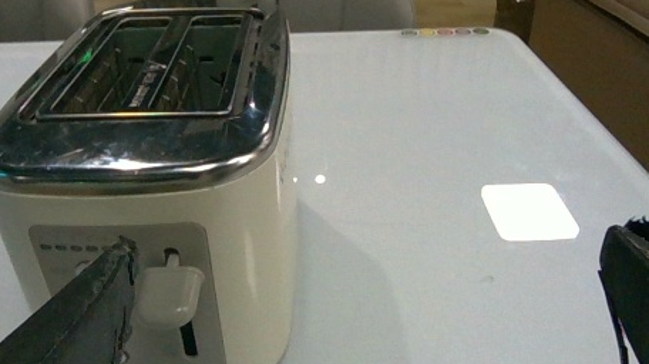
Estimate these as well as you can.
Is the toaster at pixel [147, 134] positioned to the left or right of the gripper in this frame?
left
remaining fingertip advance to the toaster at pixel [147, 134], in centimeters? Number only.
15.3
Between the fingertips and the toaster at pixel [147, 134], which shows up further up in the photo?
the toaster at pixel [147, 134]
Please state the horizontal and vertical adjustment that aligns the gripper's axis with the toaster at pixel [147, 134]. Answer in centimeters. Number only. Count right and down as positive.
-8.1, 7.1
